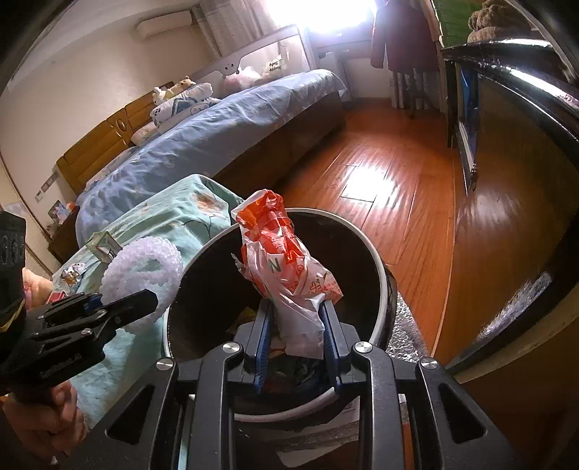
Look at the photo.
The surface at x=139, y=95 and the open bin at x=376, y=263 differ in depth, and the closer of them is the open bin at x=376, y=263.
Of the surface at x=447, y=266 and the surface at x=317, y=162, the one sitting further away is the surface at x=317, y=162.
The distance from the camera to the surface at x=252, y=66 is 62.5 in.
The range from the camera to the surface at x=336, y=62 is 60.5 in.
The vector from the open bin at x=376, y=263 to the surface at x=447, y=266 has a length of 24.8 in.
